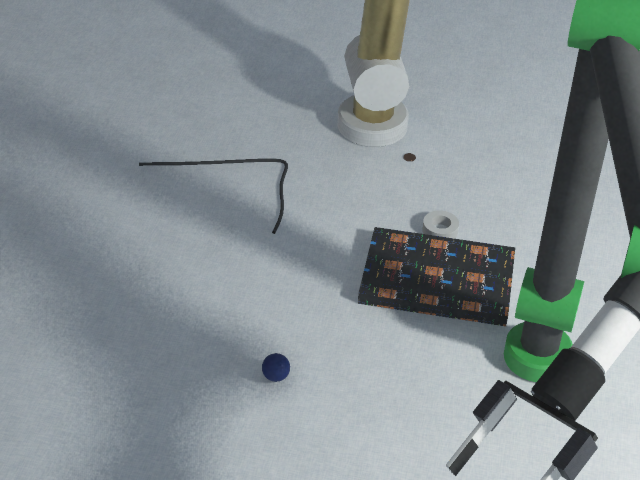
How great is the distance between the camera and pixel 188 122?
210.6cm

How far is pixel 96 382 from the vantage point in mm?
1649

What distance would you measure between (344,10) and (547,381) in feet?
4.385

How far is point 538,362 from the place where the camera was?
165.1 centimetres

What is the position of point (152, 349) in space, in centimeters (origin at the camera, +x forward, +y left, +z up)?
(169.8, 24.0, -15.7)

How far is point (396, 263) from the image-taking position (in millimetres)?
1812

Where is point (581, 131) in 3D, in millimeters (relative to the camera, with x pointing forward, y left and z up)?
(1398, -309, 128)

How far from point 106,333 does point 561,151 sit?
70.8 cm

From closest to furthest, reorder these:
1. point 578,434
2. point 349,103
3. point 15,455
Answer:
point 578,434, point 15,455, point 349,103

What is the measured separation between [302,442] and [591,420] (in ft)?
1.306

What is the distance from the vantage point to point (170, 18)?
2.362m

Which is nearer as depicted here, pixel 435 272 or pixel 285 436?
pixel 285 436

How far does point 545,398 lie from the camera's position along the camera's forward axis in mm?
1223

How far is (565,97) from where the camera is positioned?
2192mm

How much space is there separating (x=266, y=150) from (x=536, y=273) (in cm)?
63.8

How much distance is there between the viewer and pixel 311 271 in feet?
5.995

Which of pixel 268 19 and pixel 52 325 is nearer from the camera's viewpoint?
pixel 52 325
